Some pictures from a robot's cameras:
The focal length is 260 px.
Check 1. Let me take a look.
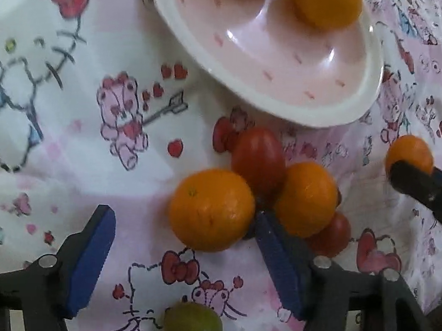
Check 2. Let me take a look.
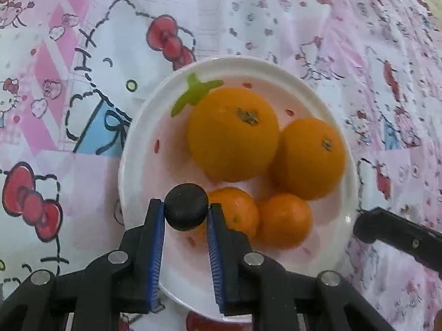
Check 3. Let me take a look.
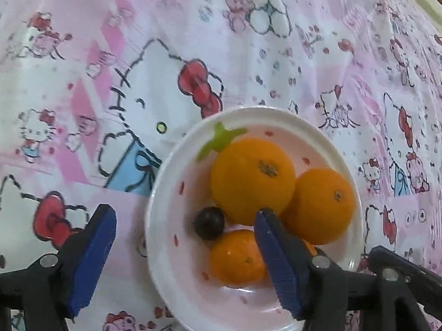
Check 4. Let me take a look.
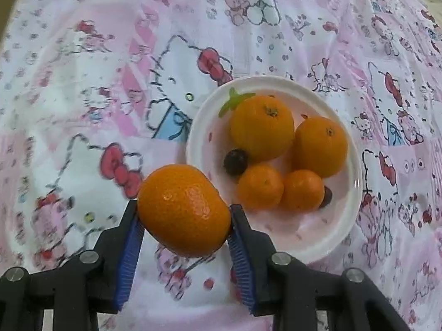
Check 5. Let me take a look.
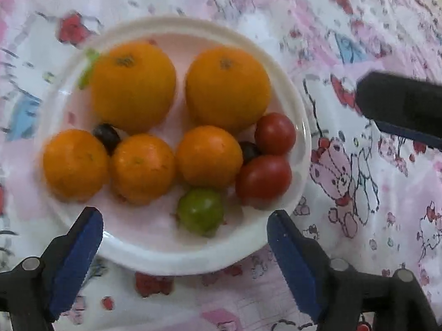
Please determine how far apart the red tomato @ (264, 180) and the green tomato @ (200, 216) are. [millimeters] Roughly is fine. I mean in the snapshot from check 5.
distance from the red tomato @ (264, 180) to the green tomato @ (200, 216) is roughly 46 mm
